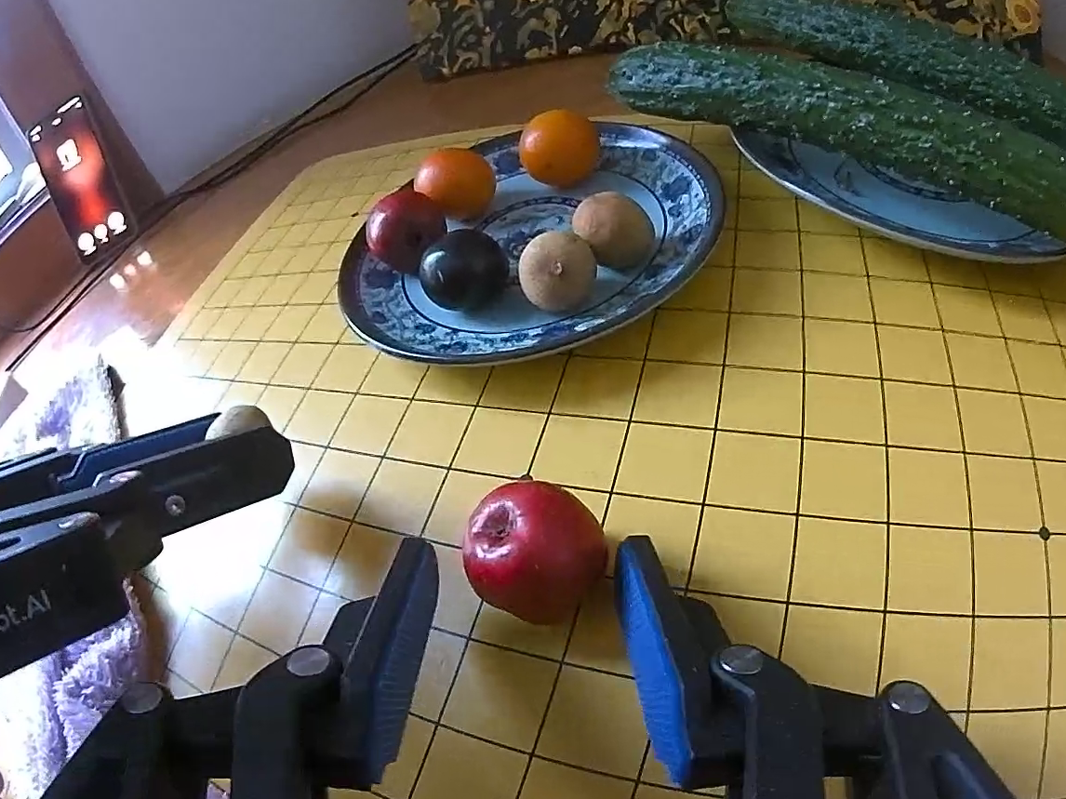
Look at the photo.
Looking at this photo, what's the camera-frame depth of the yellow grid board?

13 cm

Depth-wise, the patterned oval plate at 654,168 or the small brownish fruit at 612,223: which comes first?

The small brownish fruit

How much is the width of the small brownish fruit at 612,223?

3 cm

